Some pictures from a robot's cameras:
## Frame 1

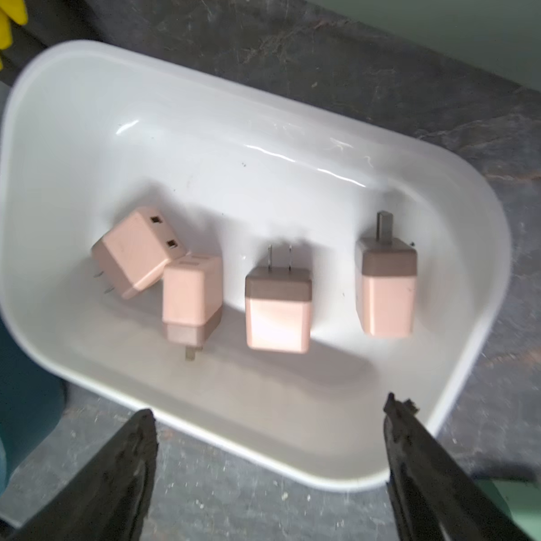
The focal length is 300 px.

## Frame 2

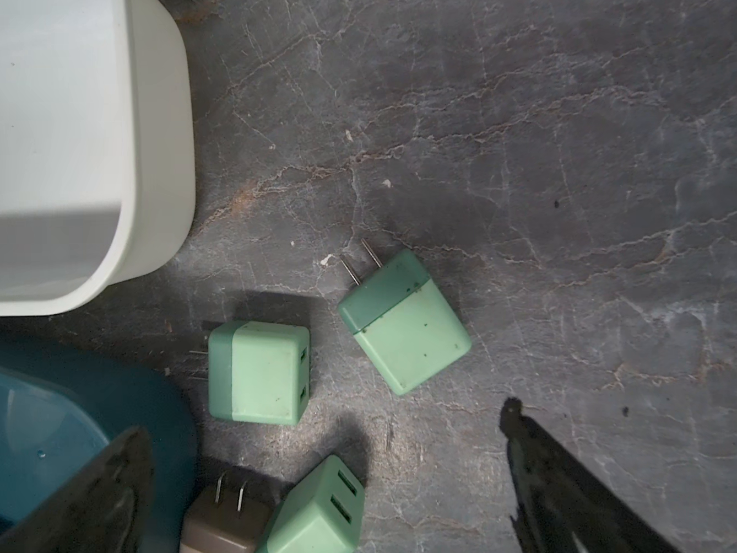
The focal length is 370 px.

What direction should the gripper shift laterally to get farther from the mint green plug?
Right
